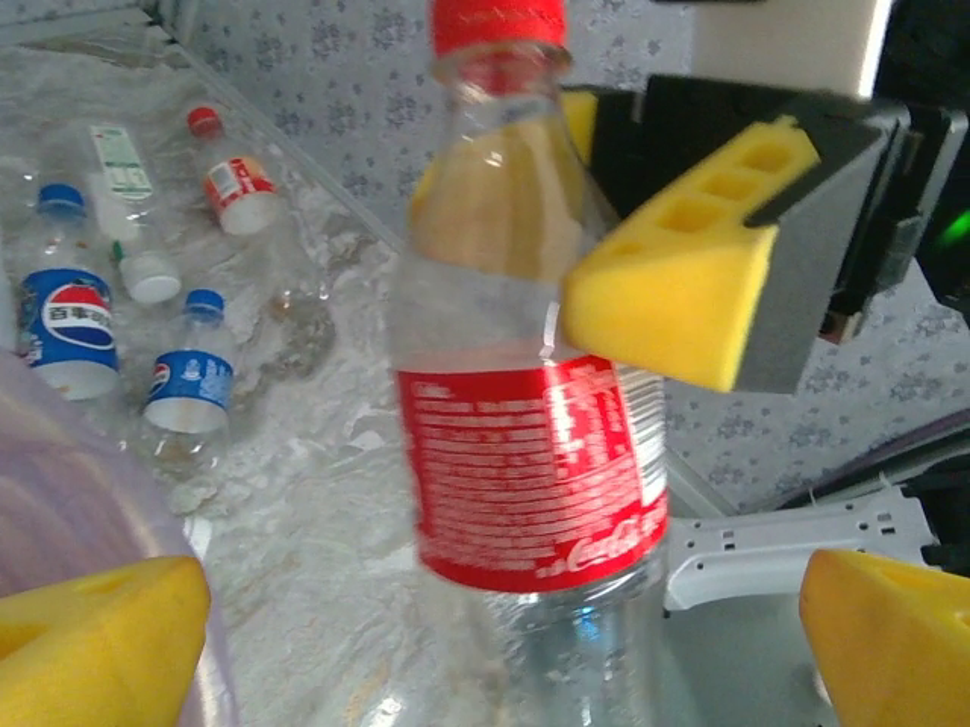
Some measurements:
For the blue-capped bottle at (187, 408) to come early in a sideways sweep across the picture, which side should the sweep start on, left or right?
Left.
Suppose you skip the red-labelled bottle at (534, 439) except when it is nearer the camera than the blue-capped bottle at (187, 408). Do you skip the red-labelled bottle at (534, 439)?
No.
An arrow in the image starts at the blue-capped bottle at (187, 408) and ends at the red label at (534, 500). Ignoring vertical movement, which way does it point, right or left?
Right.
